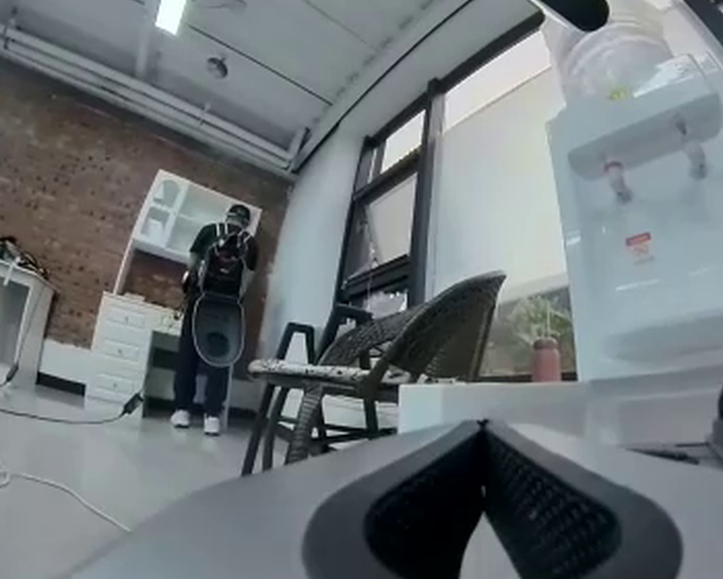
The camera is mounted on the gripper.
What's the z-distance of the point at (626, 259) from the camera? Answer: 11.7 in
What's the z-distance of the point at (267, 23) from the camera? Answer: 83.3 in
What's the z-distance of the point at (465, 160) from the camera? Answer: 64.2 in
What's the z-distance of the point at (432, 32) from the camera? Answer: 69.5 in
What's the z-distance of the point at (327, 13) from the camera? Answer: 77.2 in
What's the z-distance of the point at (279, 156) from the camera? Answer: 124.1 in
